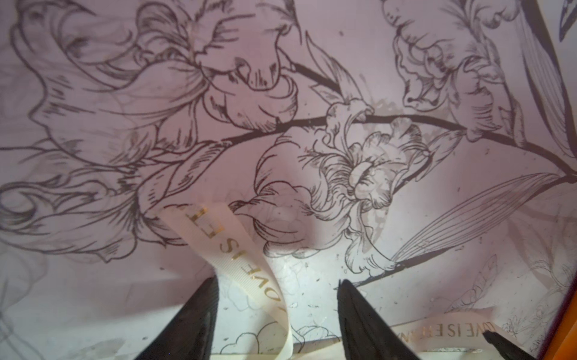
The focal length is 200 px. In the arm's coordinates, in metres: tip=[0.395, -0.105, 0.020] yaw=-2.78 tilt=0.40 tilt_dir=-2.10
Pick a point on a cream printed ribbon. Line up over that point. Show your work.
Cream printed ribbon: at (207, 226)
Spot straight below the gripper: (268, 276)
Offset right in the image ~ -0.028 m
Offset up in the image ~ 0.030 m
Image right, in the arm's axes = (cos(yaw), sin(yaw)) = (cos(-2.78), sin(-2.78)) = (-0.935, -0.354)
Image up, in the arm's axes = (-sin(yaw), cos(yaw)) = (0.354, -0.935)
Move = offset right * image right + offset up * image up = -0.028 * (-0.935, -0.354) + 0.030 * (0.354, -0.935) = (0.037, -0.018) m
New position = tip + move = (0.395, -0.105) + (0.037, -0.018) = (0.432, -0.123) m
Length of the move = sqrt(0.037**2 + (-0.018)**2) = 0.041 m
Lined up before the move (within 0.02 m)? 0.041 >= 0.02, so no
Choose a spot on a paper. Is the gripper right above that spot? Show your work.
Paper: at (373, 125)
Spot straight below the gripper: (268, 276)
Offset right in the image ~ 0.055 m
Offset up in the image ~ 0.071 m
Image right, in the arm's axes = (cos(yaw), sin(yaw)) = (cos(-2.78), sin(-2.78)) = (-0.935, -0.354)
Image up, in the arm's axes = (-sin(yaw), cos(yaw)) = (0.354, -0.935)
Move = offset right * image right + offset up * image up = 0.055 * (-0.935, -0.354) + 0.071 * (0.354, -0.935) = (-0.026, -0.086) m
New position = tip + move = (0.395, -0.105) + (-0.026, -0.086) = (0.369, -0.191) m
Length of the move = sqrt((-0.026)**2 + (-0.086)**2) = 0.090 m
Lined up (within 0.02 m)? 0.090 >= 0.02, so no
